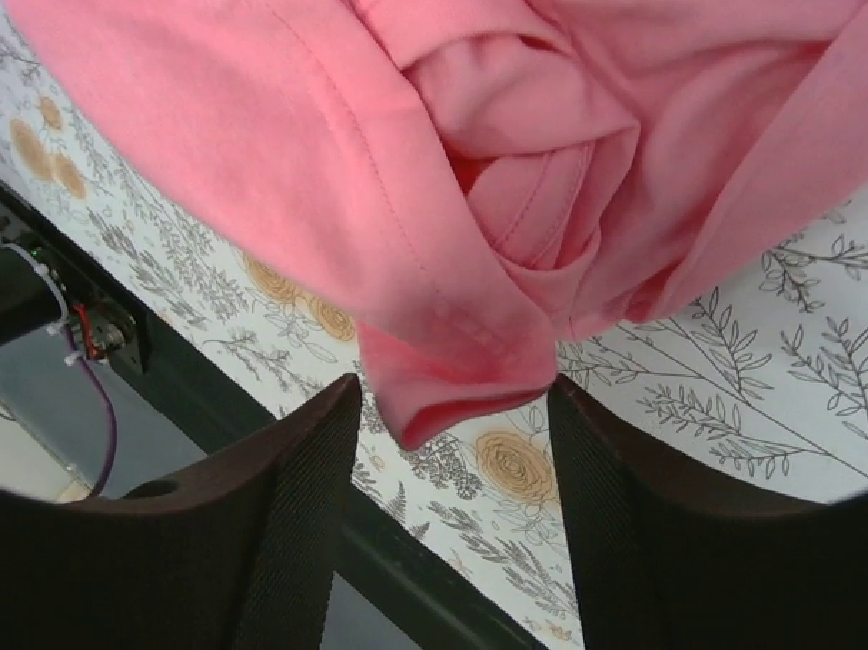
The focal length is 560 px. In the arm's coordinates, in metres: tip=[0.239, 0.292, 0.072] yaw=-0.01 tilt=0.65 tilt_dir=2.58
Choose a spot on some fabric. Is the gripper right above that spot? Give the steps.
Fabric: pixel (509, 157)
Where the gripper would land: (452, 385)
Error right in the picture ≈ 0.001 m
Error up in the picture ≈ 0.055 m
Picture right, in the arm's axes = (cos(yaw), sin(yaw)) = (cos(-0.01), sin(-0.01)) = (1.000, -0.010)
Picture up, in the arm's axes = (-sin(yaw), cos(yaw)) = (0.010, 1.000)
Move = error right * picture right + error up * picture up = 0.001 * (1.000, -0.010) + 0.055 * (0.010, 1.000) = (0.002, 0.055) m
Target = tip + move = (0.239, 0.292) + (0.002, 0.055) = (0.241, 0.347) m
Distance to move = sqrt(0.002^2 + 0.055^2) = 0.055 m
Lined up (within 0.02 m)? 0.055 >= 0.02, so no
